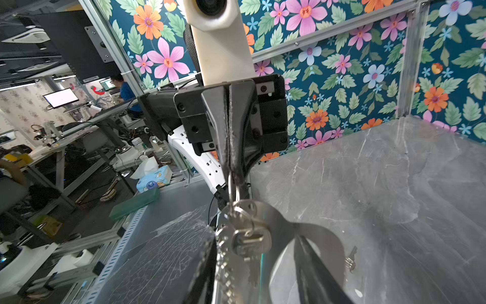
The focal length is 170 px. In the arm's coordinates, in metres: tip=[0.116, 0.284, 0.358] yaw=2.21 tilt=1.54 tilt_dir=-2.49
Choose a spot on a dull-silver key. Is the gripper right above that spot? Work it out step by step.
Dull-silver key: at (251, 239)
Spot straight below the gripper: below the image
Error right in the image: about 0.003 m
Error up in the image: about -0.005 m (measured in the arm's xy plane; from this camera angle, the point appears above the landing spot)
Image right, in the arm's axes = (cos(yaw), sin(yaw)) = (cos(2.21), sin(2.21)) = (-0.597, 0.803)
Image up, in the arm's axes = (-sin(yaw), cos(yaw)) = (-0.803, -0.597)
Move = error right * image right + error up * image up = 0.003 * (-0.597, 0.803) + (-0.005) * (-0.803, -0.597) = (0.002, 0.005) m
New position = tip + move = (0.116, 0.284) + (0.002, 0.005) = (0.118, 0.289) m
Length of the move = sqrt(0.002^2 + 0.005^2) = 0.005 m
Lined up (within 0.02 m)? 0.005 < 0.02, so yes
